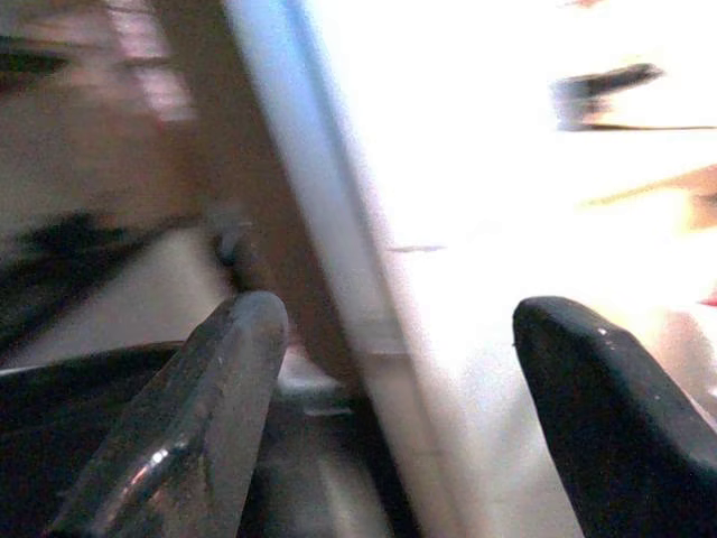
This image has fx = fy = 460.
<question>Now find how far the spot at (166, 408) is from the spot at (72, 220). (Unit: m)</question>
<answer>Approximately 0.856m.</answer>
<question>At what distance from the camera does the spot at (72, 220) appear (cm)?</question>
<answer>Approximately 77.1cm.</answer>
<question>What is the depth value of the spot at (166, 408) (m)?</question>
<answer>0.061m, roughly.</answer>
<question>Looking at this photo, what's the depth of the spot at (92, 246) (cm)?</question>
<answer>Roughly 82.6cm from the viewpoint.</answer>
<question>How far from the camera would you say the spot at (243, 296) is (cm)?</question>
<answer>Roughly 9.4cm from the viewpoint.</answer>
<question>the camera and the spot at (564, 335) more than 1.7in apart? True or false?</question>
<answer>true</answer>
